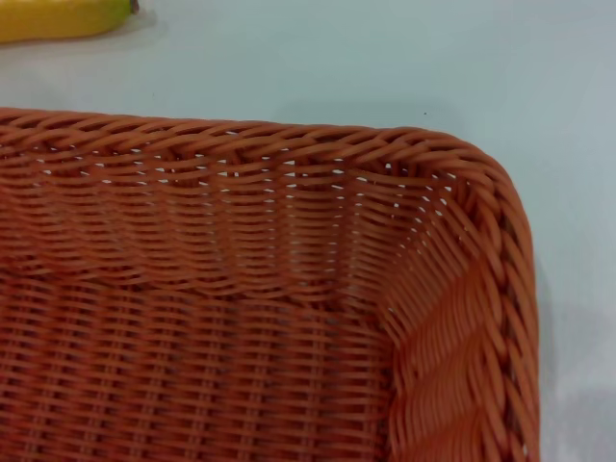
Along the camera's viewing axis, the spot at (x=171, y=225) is 24.3 centimetres out.
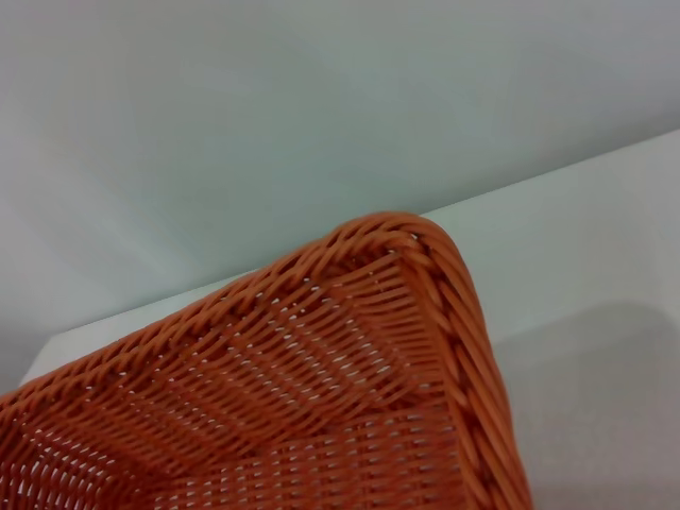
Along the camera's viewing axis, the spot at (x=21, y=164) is 56.3 centimetres out.
